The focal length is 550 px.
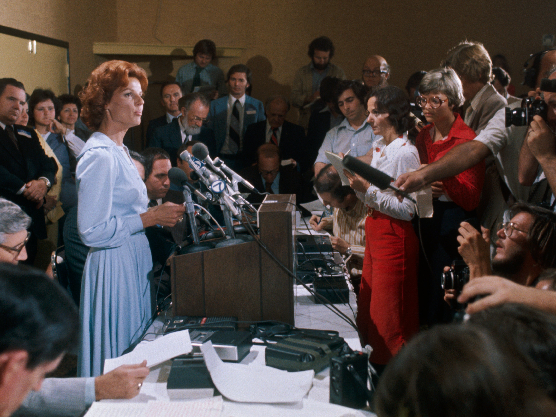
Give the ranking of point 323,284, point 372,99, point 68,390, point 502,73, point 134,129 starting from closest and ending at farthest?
point 68,390
point 323,284
point 372,99
point 502,73
point 134,129

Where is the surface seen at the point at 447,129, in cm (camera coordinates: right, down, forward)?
(79, -37, 256)

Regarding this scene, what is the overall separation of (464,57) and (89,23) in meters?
3.94

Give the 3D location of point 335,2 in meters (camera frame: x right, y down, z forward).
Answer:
(0.63, -2.27, 6.01)

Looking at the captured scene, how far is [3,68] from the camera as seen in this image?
3658 mm

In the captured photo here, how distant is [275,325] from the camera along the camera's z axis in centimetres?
166

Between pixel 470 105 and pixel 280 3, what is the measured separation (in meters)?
3.87

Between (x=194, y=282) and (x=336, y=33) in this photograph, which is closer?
(x=194, y=282)

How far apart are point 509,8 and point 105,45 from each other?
4280mm

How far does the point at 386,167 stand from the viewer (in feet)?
7.92

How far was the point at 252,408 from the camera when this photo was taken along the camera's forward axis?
1.24 m

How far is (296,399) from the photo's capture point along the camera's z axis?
4.09 feet

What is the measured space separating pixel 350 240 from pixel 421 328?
59 cm

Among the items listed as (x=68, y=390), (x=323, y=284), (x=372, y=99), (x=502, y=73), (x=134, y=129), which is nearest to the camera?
(x=68, y=390)

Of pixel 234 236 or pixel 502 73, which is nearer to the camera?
pixel 234 236

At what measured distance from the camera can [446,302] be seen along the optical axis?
6.45ft

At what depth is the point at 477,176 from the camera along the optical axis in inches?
96.4

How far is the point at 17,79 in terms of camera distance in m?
3.86

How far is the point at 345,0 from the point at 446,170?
14.2 feet

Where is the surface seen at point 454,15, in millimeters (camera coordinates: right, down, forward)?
(1925, -2105, 5963)

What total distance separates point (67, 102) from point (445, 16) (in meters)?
4.10

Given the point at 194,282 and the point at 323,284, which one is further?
the point at 323,284

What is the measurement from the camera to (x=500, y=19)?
5.93m
